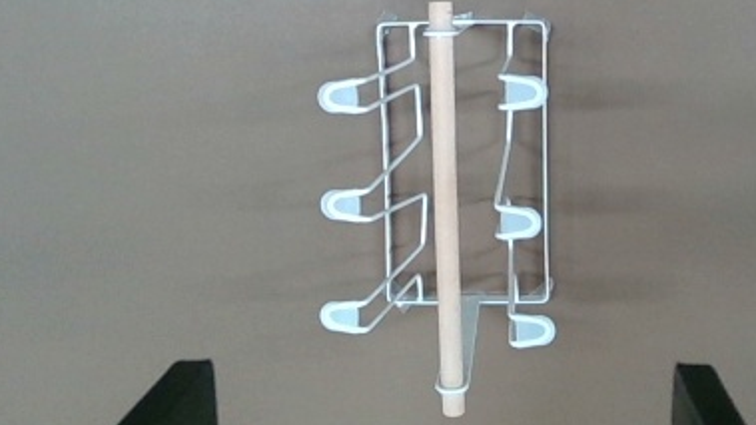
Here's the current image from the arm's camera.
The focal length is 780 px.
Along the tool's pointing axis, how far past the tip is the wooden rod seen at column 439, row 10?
around 27.8 cm
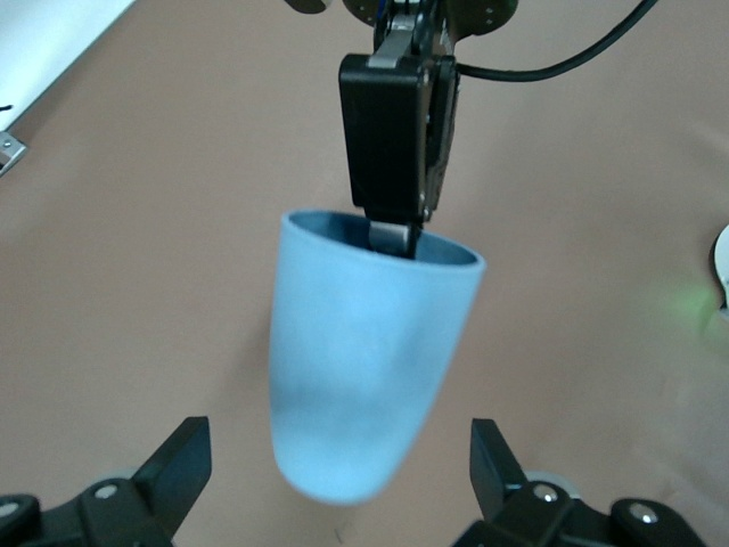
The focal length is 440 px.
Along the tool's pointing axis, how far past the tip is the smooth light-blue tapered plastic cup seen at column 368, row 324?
around 10.5 cm
